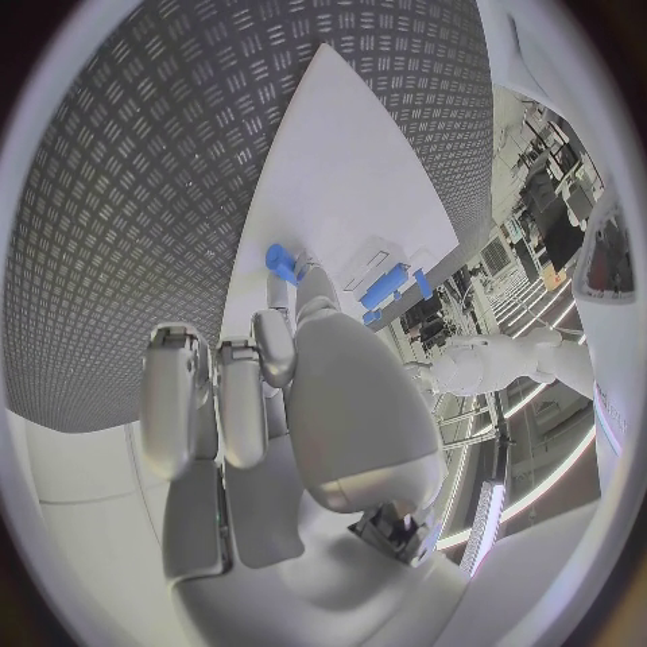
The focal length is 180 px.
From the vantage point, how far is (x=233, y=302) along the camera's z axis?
0.144m

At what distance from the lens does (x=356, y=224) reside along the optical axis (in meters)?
0.132

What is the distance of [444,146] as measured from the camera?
0.092 metres

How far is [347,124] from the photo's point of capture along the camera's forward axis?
0.221 ft

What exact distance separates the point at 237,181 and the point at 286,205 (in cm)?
3.0

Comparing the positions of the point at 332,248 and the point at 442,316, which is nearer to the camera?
the point at 332,248

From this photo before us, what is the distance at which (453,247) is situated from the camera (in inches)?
11.70

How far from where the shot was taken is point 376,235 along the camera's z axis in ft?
0.506

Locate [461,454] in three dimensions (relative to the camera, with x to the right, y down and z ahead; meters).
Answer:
(1.736, 1.272, 1.542)

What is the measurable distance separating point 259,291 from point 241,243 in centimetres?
5.0

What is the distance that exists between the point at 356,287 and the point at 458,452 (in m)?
2.582

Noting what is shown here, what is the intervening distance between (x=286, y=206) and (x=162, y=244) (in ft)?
0.238

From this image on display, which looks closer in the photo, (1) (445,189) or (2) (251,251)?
(2) (251,251)

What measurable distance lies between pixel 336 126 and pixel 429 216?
152 mm

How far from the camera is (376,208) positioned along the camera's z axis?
4.95 inches

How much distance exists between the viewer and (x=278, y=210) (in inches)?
3.72

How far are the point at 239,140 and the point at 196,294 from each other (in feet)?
0.311

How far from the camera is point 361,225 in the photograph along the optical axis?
136mm

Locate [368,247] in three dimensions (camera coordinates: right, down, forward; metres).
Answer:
(0.048, -0.057, 0.161)

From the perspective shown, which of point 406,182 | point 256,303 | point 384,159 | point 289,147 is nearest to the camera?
point 289,147

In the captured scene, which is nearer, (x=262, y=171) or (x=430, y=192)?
(x=262, y=171)

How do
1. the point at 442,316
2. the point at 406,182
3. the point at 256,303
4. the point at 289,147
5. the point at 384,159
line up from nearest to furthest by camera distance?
1. the point at 289,147
2. the point at 384,159
3. the point at 406,182
4. the point at 256,303
5. the point at 442,316

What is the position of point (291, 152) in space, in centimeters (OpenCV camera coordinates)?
(-1.2, -6.4, 7.1)
